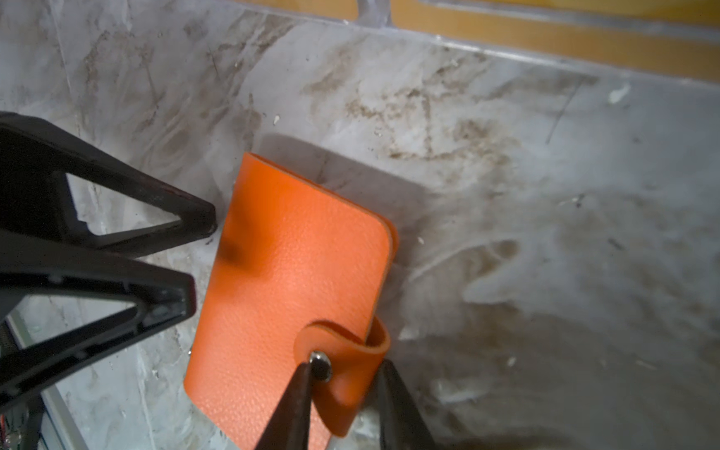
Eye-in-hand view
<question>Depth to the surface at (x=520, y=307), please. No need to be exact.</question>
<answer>8cm.</answer>
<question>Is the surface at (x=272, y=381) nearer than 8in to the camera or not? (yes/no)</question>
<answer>Yes.</answer>
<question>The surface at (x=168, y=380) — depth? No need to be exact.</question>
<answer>16cm.</answer>
